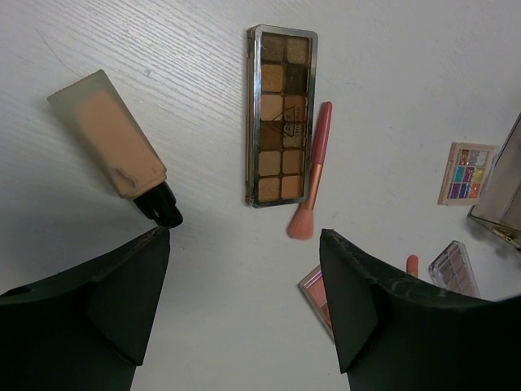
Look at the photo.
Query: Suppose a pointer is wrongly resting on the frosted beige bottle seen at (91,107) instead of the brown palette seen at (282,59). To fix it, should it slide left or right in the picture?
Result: right
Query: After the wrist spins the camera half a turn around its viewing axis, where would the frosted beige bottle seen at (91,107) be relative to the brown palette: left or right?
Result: right
